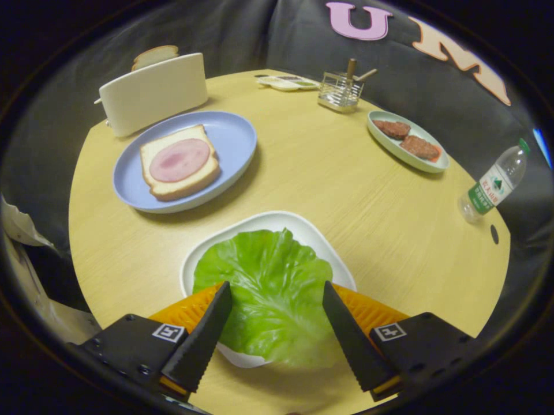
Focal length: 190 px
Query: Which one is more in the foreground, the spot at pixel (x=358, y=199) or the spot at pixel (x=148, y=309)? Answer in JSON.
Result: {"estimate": "spot at pixel (x=148, y=309)"}
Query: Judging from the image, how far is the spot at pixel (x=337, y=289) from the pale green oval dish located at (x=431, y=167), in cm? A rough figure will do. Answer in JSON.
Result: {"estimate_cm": 30}
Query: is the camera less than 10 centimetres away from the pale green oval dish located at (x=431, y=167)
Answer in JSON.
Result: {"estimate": false}
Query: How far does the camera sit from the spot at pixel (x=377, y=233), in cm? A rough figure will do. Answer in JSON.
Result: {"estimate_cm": 21}
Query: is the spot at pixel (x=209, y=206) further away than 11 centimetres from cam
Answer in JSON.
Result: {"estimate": true}
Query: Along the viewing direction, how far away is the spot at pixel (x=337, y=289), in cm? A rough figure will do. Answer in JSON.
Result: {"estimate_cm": 12}
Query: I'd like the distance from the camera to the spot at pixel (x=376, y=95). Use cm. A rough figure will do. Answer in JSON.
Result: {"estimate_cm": 51}
